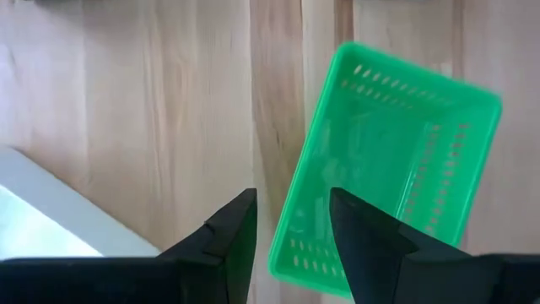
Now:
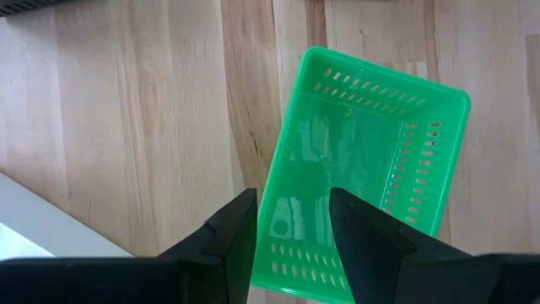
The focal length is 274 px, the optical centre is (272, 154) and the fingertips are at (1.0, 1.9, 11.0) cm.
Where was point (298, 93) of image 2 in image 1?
[330, 88]
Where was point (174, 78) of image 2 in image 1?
[199, 69]
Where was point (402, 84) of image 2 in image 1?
[432, 85]
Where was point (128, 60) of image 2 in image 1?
[154, 47]
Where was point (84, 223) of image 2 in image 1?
[104, 209]
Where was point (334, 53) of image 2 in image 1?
[368, 50]
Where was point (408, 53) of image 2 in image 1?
[434, 53]
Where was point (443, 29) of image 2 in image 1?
[471, 28]
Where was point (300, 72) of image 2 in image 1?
[333, 68]
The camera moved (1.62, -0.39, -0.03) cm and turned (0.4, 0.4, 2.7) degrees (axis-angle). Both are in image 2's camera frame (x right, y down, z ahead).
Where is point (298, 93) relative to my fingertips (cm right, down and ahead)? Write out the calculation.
Match in image 1: (330, 88)
Lens distortion: small
Without the rotation = (330, 88) rotated by (-0.4, -0.4, -2.7) degrees = (325, 88)
Disparity in x = 325 - 298 = 27 px
Pixels from centre = 325 - 272 = 53 px
Depth = (focal length × move right - pixels from centre × move ahead) / disparity = (274 × 1.62 - 53 × (-0.03)) / 27 = (443.88 - (-1.59)) / 27 = 445.47 / 27 = 16.5 cm
Right of the camera = (x - centre x) × depth / focal length = (298 - 272) × 16.5 / 274 = 1.6 cm
Down from the camera = (y - centre y) × depth / focal length = (93 - 154) × 16.5 / 274 = -3.7 cm
From the fingertips = (right, down, depth) - fingertips = (1.6, -3.7, 16.5) - (1.0, 1.9, 11.0) = (0.6, -5.6, 5.5) cm
Between the fingers? no
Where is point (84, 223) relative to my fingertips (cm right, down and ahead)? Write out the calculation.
Match in image 1: (104, 209)
Lens distortion: small
Without the rotation = (104, 209) rotated by (-0.4, -0.4, -2.7) degrees = (104, 219)
Disparity in x = 104 - 84 = 20 px
Pixels from centre = 104 - 272 = -168 px
Depth = (focal length × move right - pixels from centre × move ahead) / disparity = (274 × 1.62 - (-168) × (-0.03)) / 20 = (443.88 - 5.04) / 20 = 438.84 / 20 = 21.9 cm
Right of the camera ≈ -15.2 cm
Down from the camera ≈ 5.6 cm
From the fingertips = (right, down, depth) - fingertips = (-15.2, 5.6, 21.9) - (1.0, 1.9, 11.0) = (-16.2, 3.7, 10.9) cm
Between the fingers? no
